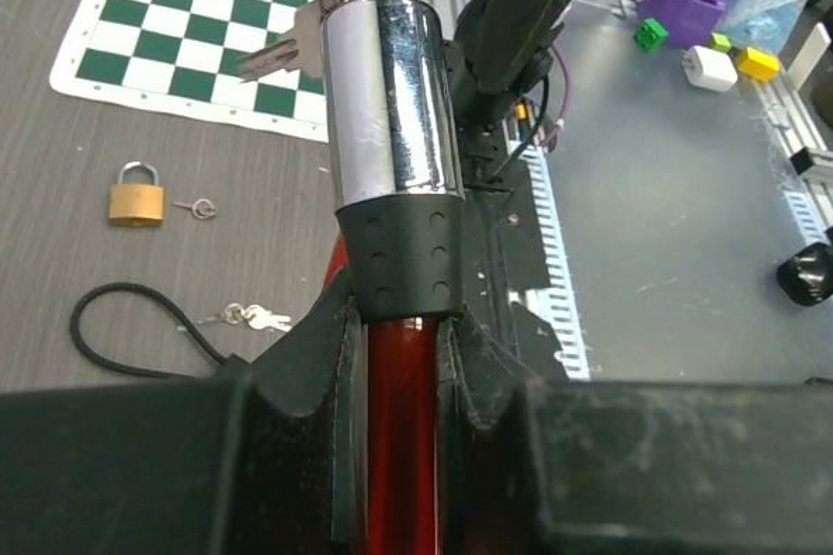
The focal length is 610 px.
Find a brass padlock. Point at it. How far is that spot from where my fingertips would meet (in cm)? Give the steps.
Where the fingertips would meet: at (406, 294), depth ≈ 14.9 cm
Brass padlock: at (136, 197), depth ≈ 46.0 cm
Forward = object depth - fingertip depth = 46.0 - 14.9 = 31.1 cm
Right of the fingertips ≈ -21.2 cm
Down from the fingertips ≈ -3.5 cm
Distance = √(forward² + right² + down²) = √(31.1² + (-21.2)² + (-3.5)²) = 37.8 cm
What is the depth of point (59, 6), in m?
0.549
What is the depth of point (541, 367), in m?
0.505
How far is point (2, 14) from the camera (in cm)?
52.4
